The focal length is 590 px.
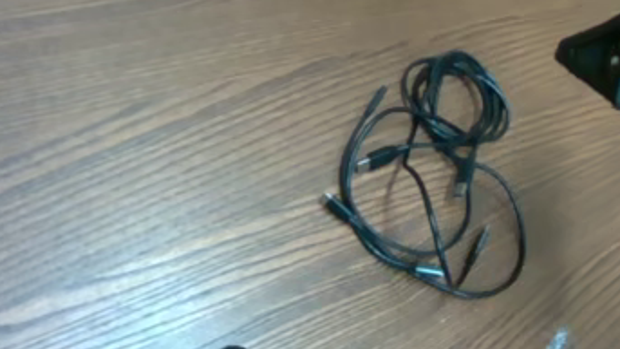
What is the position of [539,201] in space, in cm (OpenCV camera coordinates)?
(23.1, 2.7, 56.4)

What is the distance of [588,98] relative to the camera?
64.9 cm

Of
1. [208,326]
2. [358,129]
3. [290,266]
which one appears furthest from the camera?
[358,129]

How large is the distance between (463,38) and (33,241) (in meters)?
0.45

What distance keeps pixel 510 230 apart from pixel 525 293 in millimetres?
61

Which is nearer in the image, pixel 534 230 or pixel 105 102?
pixel 105 102

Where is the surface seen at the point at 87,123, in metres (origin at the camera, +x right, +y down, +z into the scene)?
(-0.162, -0.038, 0.469)

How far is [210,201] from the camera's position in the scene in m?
0.47

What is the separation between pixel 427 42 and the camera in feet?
1.99

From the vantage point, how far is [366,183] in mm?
515

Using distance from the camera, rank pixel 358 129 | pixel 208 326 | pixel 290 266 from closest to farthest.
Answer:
pixel 208 326
pixel 290 266
pixel 358 129

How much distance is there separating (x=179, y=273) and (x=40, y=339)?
92 mm

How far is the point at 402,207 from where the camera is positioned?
51.6 centimetres

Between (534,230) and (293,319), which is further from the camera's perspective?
(534,230)

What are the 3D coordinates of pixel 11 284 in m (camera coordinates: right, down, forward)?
(-0.187, 0.070, 0.411)

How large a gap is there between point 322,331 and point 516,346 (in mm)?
175

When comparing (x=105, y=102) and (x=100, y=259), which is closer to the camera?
(x=100, y=259)

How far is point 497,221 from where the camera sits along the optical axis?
538mm

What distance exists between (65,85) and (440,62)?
1.111ft

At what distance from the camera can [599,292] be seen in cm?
53.9

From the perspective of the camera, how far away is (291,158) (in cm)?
50.5

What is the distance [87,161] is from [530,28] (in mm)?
499

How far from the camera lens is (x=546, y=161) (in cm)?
58.8
